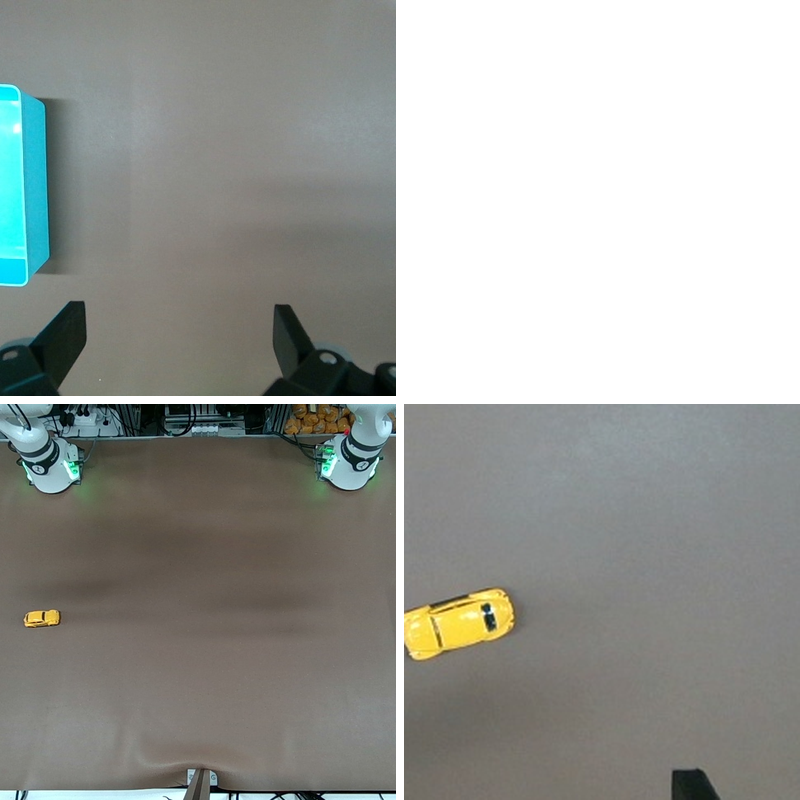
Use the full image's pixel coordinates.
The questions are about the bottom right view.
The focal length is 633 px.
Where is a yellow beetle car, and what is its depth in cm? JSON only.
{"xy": [460, 626], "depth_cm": 55.9}
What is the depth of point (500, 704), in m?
0.61
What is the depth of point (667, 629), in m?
0.60
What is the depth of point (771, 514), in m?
0.59
